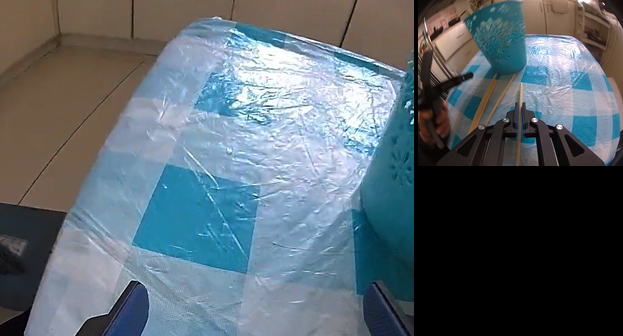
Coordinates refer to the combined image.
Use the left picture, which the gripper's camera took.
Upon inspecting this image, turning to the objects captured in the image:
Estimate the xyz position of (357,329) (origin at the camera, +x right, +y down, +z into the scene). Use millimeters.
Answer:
(67, 73, 119)

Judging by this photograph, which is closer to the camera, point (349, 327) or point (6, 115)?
point (349, 327)

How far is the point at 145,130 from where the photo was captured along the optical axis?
0.199 metres

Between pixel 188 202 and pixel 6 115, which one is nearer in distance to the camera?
pixel 188 202

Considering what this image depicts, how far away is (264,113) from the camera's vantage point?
8.85 inches

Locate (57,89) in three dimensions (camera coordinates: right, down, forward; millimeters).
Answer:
(-525, -279, 1004)

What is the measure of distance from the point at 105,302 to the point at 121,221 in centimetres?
4.2

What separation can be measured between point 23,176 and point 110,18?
2.277 feet

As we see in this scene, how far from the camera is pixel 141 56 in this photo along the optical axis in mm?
1175

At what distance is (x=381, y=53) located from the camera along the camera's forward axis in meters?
0.878

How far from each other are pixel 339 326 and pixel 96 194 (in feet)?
0.448

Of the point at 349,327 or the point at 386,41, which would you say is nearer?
the point at 349,327

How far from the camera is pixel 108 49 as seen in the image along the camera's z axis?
120.4 cm

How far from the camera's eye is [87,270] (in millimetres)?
131

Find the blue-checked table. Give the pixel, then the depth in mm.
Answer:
(204, 215), 159 mm

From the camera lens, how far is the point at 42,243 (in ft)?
1.951

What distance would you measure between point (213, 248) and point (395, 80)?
11.42 inches

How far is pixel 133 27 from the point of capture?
1101 mm
